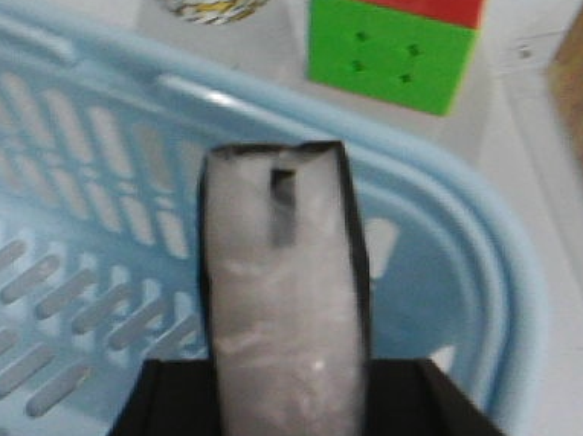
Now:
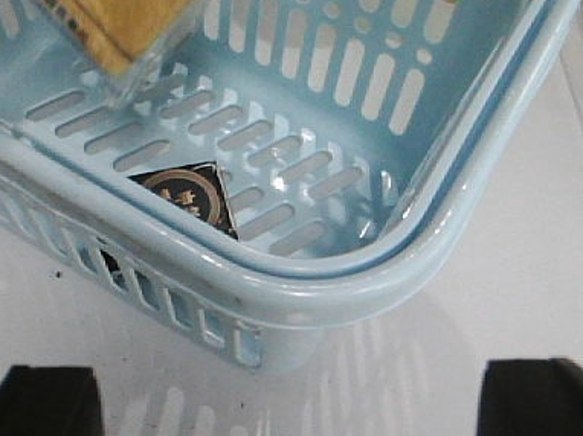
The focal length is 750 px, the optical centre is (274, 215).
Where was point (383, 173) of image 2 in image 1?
hidden
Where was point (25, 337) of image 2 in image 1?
out of view
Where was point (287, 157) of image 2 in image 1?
hidden
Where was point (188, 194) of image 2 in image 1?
out of view
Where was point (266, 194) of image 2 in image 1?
hidden
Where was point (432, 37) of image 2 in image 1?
hidden
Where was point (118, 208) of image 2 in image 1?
out of view
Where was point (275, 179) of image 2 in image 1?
hidden
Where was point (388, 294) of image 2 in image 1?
out of view
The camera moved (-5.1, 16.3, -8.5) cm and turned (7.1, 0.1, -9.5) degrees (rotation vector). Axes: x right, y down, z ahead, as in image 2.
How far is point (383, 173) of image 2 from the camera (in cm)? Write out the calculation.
Match in image 1: hidden, so can't triangulate
Estimated depth ≈ 46.4 cm
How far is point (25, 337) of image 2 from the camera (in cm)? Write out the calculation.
Match in image 1: out of view, so can't triangulate
Estimated depth ≈ 40.3 cm
